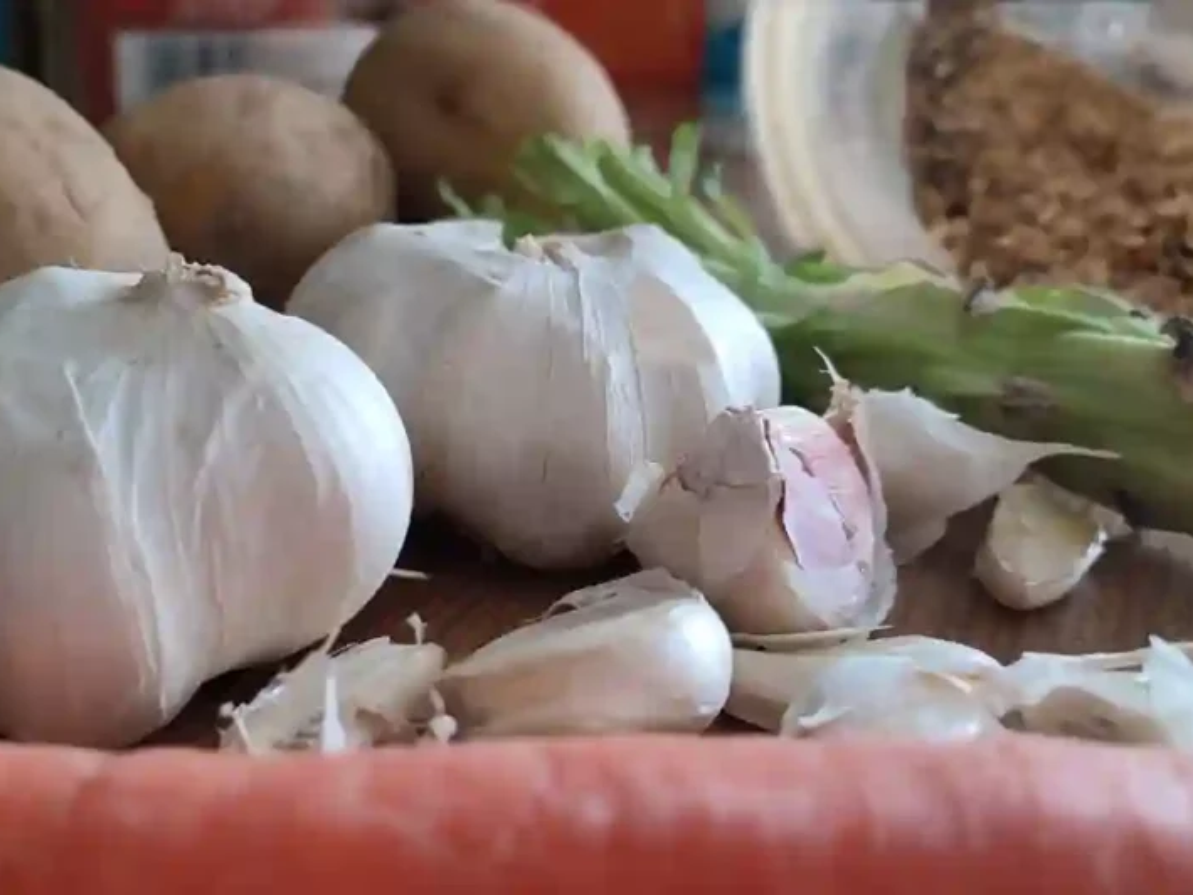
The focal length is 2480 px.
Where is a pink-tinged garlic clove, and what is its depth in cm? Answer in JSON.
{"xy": [773, 525], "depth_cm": 24.8}
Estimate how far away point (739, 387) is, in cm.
27.5
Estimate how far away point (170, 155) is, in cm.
32.1
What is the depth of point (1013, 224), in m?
0.373
